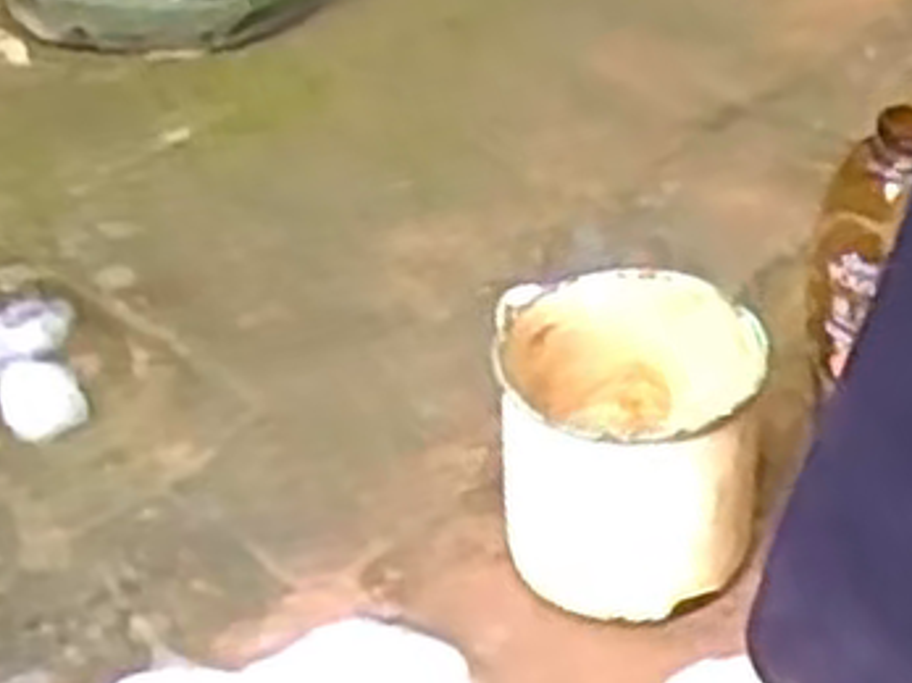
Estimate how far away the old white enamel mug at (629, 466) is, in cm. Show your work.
Edges: (629, 267), (629, 623)
True size ~ 15.9 cm
Size in the image = 623 - 267 = 356 px
Focal length ~ 1810 px
Depth = focal length * true size / size in the image = 1810 * 15.9 / 356 = 80.8 cm
